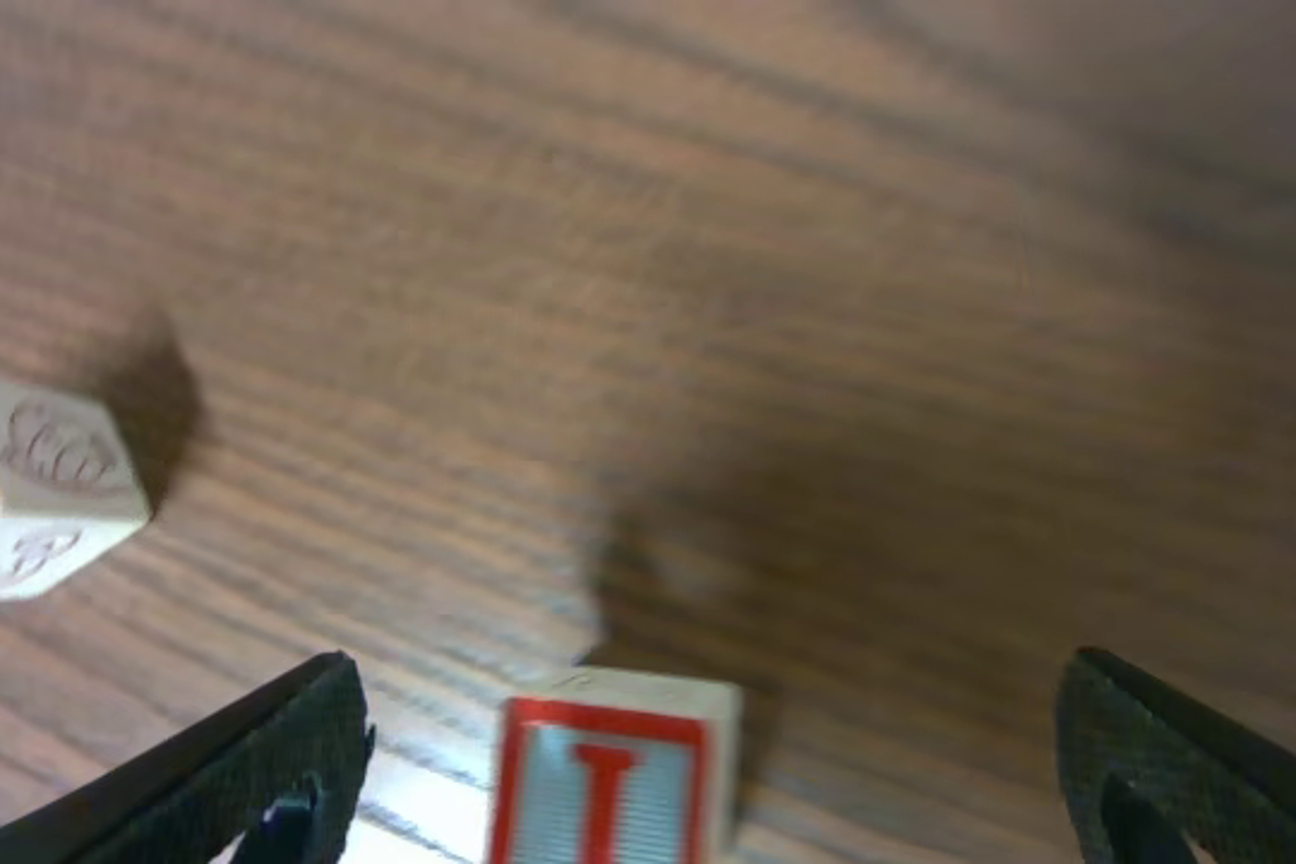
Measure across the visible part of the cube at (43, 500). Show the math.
Actual span ≈ 3.9 cm
Edge pixels: (43, 389), (43, 591)
Apparent span = 591 - 389 = 202 px
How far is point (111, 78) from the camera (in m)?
0.174
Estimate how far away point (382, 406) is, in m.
0.150
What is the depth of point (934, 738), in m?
0.126
